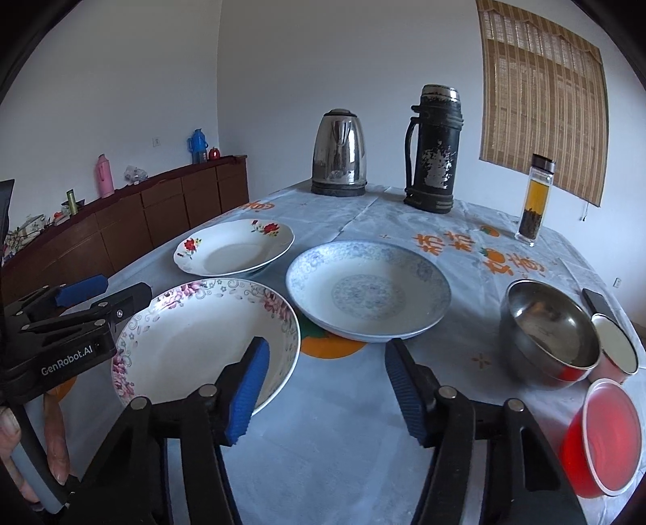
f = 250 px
Find the distance between point (395,264) and point (212,372).
A. 24.5 cm
B. 15.3 cm
A.

If I'm looking through this camera, how far away is point (403,88)?
A. 246.6 cm
B. 451.7 cm
C. 134.7 cm
D. 73.5 cm
C.

How far back from the lens is point (270,187)?
A. 438.3 cm
B. 232.3 cm
B.

How far off is point (395,264) from whoever took this picture?
A. 18.8 cm
B. 31.0 cm
C. 11.3 cm
B.

So is point (212,372) further from the camera than 10 cm, would you say?
A. No
B. Yes
B.

